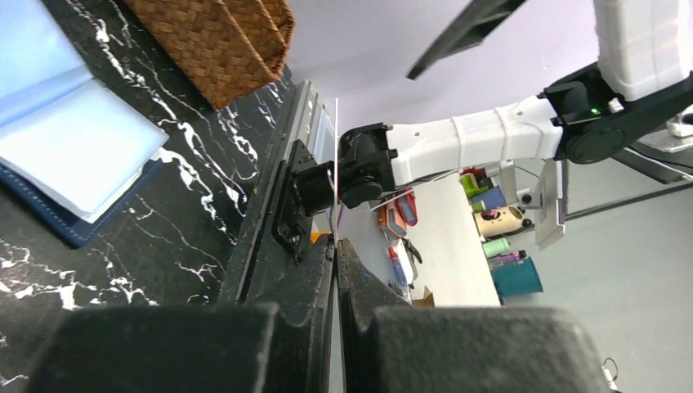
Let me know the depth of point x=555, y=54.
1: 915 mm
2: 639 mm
2
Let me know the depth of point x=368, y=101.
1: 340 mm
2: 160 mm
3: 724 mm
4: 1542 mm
3
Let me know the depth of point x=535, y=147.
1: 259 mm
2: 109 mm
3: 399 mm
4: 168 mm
3
